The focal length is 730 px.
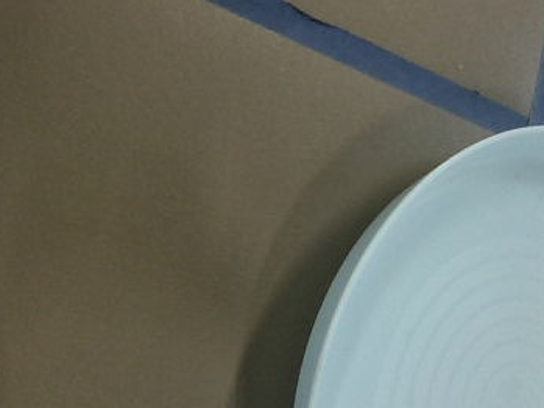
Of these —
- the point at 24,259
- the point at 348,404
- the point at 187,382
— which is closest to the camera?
the point at 24,259

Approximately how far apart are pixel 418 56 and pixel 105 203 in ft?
0.36

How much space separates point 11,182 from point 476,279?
14.5 cm

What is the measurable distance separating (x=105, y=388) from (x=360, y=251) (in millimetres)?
74

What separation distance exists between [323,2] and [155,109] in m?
0.06

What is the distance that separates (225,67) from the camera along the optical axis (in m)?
0.19

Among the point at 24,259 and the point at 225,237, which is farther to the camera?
the point at 225,237

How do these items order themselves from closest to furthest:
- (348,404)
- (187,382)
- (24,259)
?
(24,259)
(187,382)
(348,404)

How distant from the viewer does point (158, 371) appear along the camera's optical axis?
185 mm

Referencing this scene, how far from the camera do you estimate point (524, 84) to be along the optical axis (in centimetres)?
24.9

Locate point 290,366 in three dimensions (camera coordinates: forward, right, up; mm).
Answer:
(204, 5, -45)

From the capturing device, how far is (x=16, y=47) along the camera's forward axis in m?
0.17

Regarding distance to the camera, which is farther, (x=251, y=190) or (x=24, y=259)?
(x=251, y=190)

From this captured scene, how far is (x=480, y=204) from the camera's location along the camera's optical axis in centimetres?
23.0

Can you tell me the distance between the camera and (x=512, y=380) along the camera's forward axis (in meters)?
0.24

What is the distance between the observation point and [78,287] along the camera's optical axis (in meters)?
0.17

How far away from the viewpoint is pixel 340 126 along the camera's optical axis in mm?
211

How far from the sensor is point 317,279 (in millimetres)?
208

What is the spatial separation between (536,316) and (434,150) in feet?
0.23

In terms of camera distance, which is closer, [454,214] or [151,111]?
[151,111]

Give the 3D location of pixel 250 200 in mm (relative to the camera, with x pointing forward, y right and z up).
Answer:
(197, -6, 1)

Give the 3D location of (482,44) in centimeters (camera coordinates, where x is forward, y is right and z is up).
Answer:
(23.9, 6.9, 5.3)

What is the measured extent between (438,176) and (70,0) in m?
0.11
